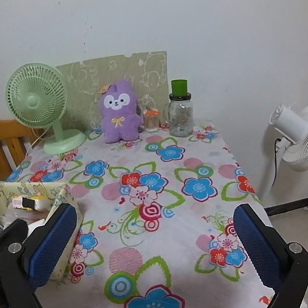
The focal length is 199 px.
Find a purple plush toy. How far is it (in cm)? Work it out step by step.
Pixel: (119, 116)
Edge pixels: (101, 113), (136, 109)
Span in pixels = sqrt((136 - 101)**2 + (113 - 109)**2) = 35 px
Physical span ~ 12.3 cm
Depth = focal length * physical span / span in pixels = 199 * 12.3 / 35 = 69.9 cm
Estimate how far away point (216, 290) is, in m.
0.23
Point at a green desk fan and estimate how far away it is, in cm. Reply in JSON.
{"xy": [40, 109], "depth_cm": 52.1}
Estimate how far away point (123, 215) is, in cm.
38.5
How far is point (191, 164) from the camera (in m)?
0.52
